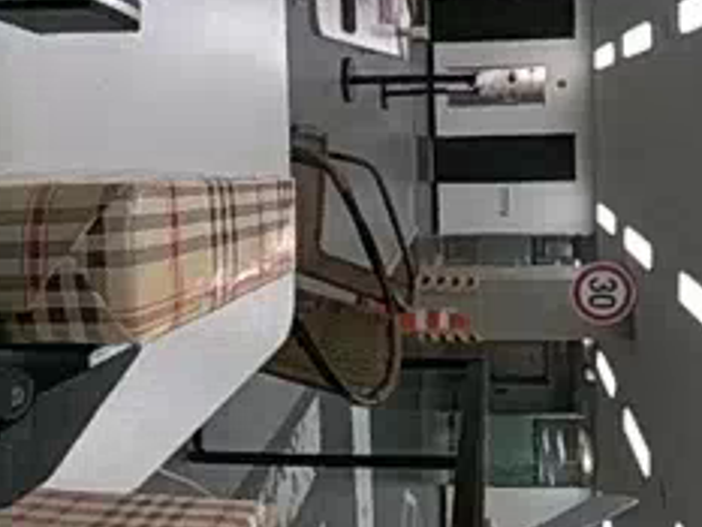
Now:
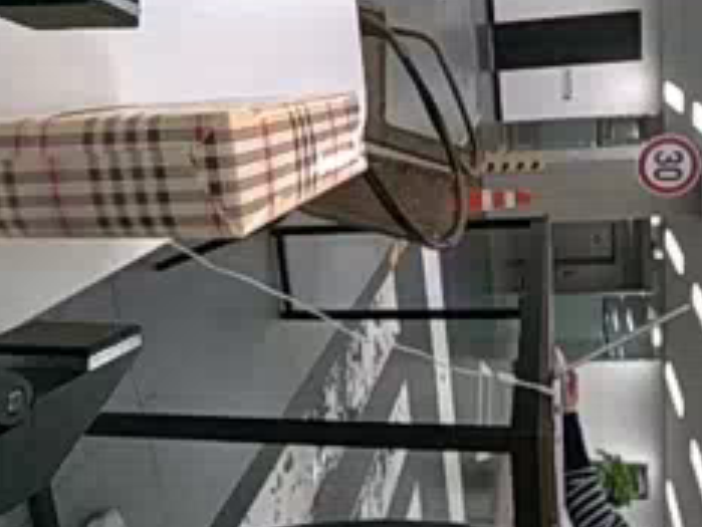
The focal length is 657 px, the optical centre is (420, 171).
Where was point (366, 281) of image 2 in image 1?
[283, 417]
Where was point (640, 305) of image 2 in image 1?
[571, 429]
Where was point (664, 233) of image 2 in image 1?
[596, 355]
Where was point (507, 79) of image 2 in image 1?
[445, 192]
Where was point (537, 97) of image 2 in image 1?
[474, 212]
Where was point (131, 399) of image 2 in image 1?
out of view
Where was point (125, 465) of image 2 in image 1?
out of view
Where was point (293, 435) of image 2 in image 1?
out of view
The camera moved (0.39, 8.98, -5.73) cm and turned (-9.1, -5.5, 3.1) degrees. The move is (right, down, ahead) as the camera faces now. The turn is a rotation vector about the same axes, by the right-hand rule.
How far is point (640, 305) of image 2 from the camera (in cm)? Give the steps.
Same point in image 1: (571, 429)
Lens distortion: small
Without the rotation = (571, 429) rotated by (9.1, 5.5, -3.1) degrees = (641, 310)
Parallax in y = 310 - 305 = 5 px, too small to triangulate
Estimated depth ≈ 954.9 cm
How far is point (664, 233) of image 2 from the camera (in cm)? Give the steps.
Same point in image 1: (596, 355)
Lens distortion: small
Without the rotation = (596, 355) rotated by (9.1, 5.5, -3.1) degrees = (666, 239)
Parallax in y = 239 - 233 = 6 px, too small to triangulate
Estimated depth ≈ 935.1 cm
